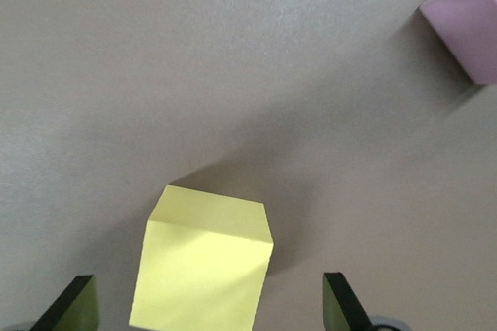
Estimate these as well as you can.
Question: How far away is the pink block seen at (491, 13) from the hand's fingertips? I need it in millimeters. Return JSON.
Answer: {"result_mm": 178}

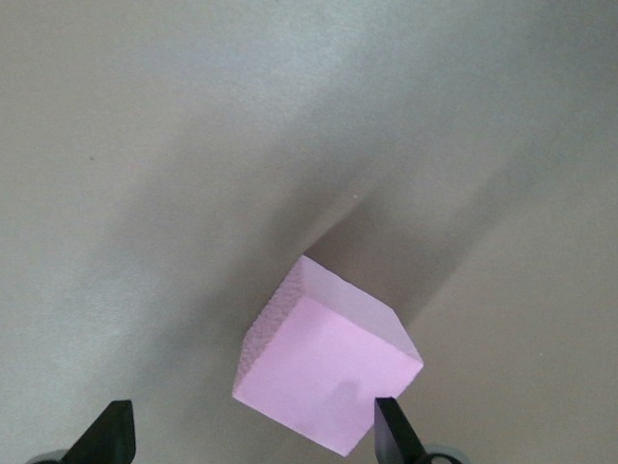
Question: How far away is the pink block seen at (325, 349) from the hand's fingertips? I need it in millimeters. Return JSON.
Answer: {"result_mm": 37}

